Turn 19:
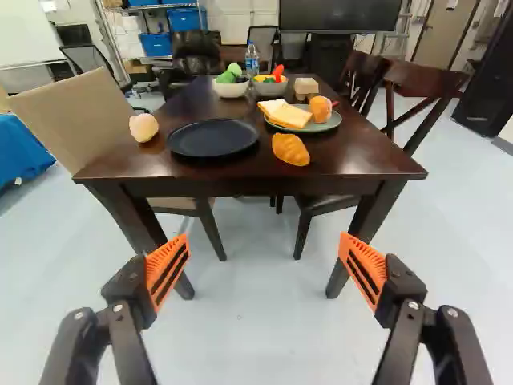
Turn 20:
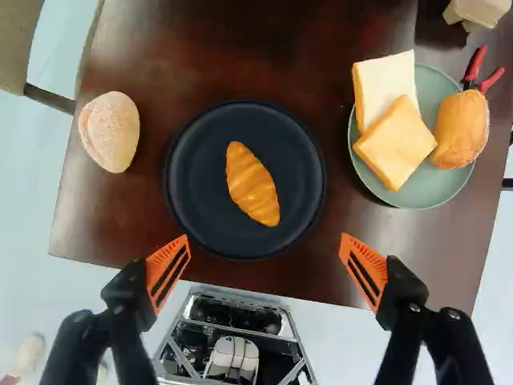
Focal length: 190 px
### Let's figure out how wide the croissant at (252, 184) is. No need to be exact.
approx. 67 millimetres

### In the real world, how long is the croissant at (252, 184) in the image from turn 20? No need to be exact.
approx. 142 millimetres

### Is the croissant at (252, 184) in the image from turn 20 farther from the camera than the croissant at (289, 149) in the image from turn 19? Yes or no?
no

